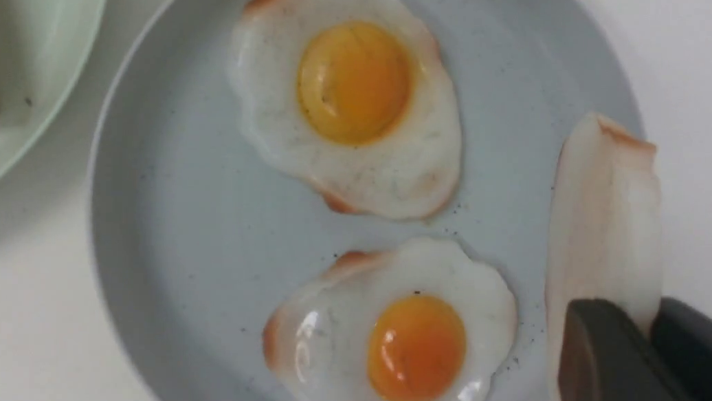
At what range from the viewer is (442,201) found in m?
0.215

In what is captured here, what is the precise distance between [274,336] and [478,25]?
0.415 ft

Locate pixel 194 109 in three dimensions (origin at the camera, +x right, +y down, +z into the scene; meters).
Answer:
(-0.048, -0.028, 0.190)

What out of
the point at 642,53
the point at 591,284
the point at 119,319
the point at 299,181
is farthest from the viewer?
the point at 642,53

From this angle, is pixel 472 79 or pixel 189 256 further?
pixel 472 79

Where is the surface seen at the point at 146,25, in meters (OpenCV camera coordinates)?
(-0.057, -0.047, 0.171)

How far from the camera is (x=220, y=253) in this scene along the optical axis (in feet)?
0.643

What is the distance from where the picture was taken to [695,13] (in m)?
0.253

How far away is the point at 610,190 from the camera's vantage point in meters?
0.124

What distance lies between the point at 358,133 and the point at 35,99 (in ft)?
0.302

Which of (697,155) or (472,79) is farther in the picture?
(697,155)

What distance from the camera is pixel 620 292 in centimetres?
11.3

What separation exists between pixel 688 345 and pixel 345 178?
0.403 feet

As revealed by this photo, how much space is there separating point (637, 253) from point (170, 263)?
0.438 ft

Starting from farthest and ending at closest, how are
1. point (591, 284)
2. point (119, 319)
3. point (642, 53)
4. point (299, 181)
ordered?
point (642, 53), point (299, 181), point (119, 319), point (591, 284)

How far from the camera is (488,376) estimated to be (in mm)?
223

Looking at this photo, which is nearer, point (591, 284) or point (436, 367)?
point (591, 284)

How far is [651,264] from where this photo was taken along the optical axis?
11.3 centimetres

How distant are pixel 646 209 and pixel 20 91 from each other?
16.0cm

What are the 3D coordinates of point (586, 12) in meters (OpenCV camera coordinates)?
(0.079, -0.065, 0.212)

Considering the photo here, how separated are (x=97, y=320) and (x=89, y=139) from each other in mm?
54

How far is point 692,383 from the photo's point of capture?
0.095m

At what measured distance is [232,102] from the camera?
0.193 meters
